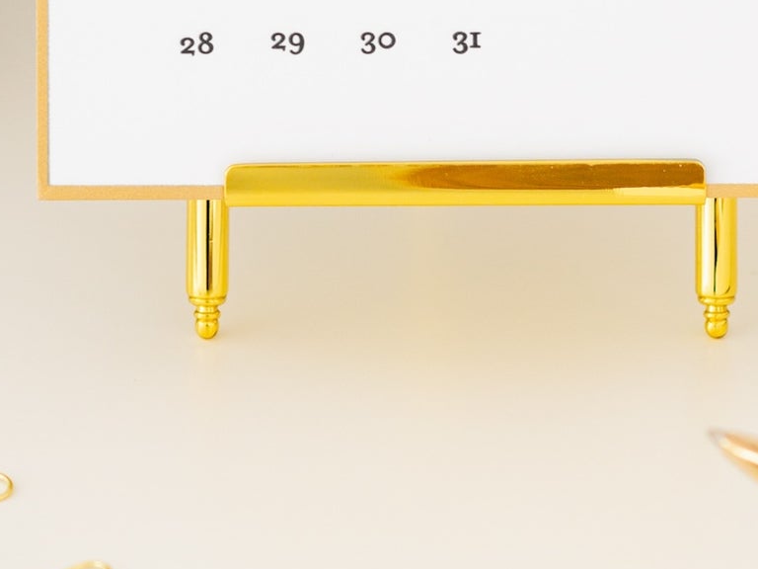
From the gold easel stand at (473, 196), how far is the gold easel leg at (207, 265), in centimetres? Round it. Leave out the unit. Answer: 5
